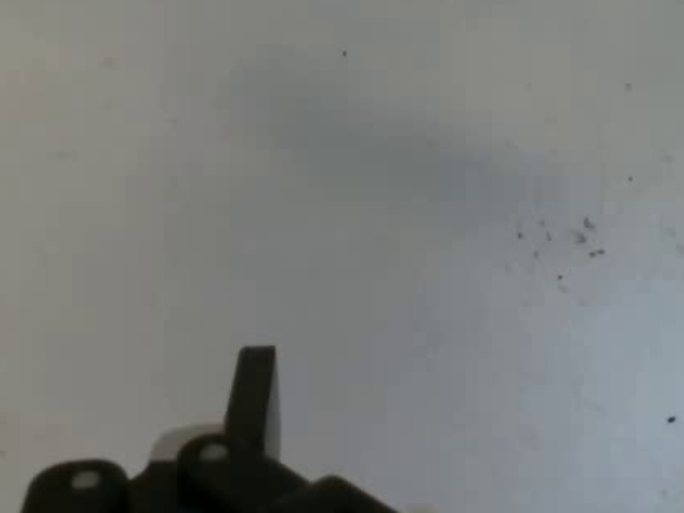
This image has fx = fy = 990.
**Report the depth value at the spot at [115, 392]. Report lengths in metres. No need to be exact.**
About 0.39m from the camera.

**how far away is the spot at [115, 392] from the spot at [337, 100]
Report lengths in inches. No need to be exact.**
6in or so.

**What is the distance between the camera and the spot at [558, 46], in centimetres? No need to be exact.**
I'd estimate 42cm.

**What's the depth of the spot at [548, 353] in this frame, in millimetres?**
Estimated at 384mm.

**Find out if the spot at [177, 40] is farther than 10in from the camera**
Yes.

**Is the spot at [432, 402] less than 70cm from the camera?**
Yes.

